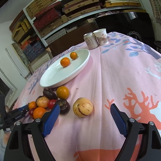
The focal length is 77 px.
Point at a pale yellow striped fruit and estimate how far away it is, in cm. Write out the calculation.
Position in the image: (83, 108)
Endpoints: (76, 115), (89, 99)
Size in pixels = sqrt((89 - 76)**2 + (115 - 99)**2) = 21 px
Real size ~ 3.8 cm
Depth = focal length * real size / size in pixels = 77 * 3.8 / 21 = 13.9 cm
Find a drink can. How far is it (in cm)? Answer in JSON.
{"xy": [90, 40], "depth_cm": 35.9}
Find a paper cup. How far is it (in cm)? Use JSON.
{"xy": [101, 37], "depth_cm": 33.2}
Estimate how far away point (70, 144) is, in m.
0.115
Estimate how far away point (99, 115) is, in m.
0.137
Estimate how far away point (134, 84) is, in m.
0.141
